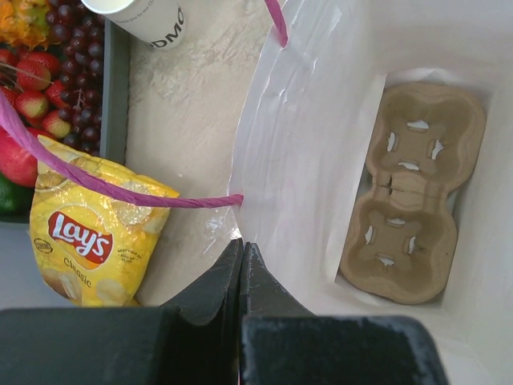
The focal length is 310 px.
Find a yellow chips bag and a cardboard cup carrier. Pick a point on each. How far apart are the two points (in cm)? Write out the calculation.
Yellow chips bag: pixel (89, 233), depth ≈ 35.3 cm
Cardboard cup carrier: pixel (413, 193), depth ≈ 26.9 cm
Gap in the image plane ≈ 33.1 cm
Depth gap = 35.3 − 26.9 = 8.4 cm
Distance = √(gap in the image plane² + depth gap²) = √(33.1² + 8.4²) = 34.1 cm
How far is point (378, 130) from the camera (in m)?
0.283
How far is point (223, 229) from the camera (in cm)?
40.1
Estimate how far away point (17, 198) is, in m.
0.426
